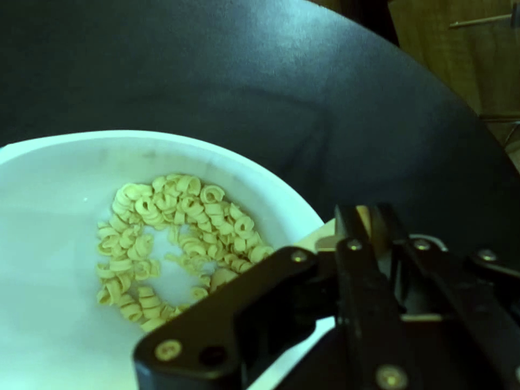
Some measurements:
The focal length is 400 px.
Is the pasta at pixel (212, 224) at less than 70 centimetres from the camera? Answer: yes
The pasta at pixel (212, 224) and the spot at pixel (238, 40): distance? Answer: Estimated: 18.0 centimetres.
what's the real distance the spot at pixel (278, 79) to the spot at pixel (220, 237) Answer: Roughly 16.7 centimetres in a straight line.
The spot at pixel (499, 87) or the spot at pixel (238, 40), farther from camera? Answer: the spot at pixel (499, 87)
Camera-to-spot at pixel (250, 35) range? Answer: About 39.0 centimetres from the camera.
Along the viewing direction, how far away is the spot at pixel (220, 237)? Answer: Roughly 38.6 centimetres from the viewpoint.
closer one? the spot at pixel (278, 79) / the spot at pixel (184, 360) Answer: The spot at pixel (184, 360) is nearer.
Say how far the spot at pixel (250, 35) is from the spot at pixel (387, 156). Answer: My estimate is 18.9 centimetres.
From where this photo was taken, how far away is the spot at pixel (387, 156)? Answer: Looks like 42.3 centimetres.
